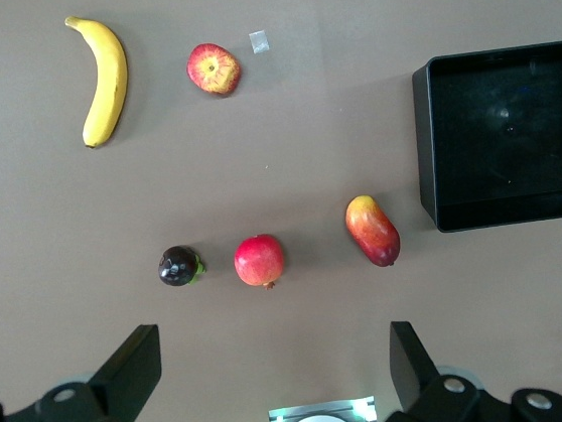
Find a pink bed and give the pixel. not in view
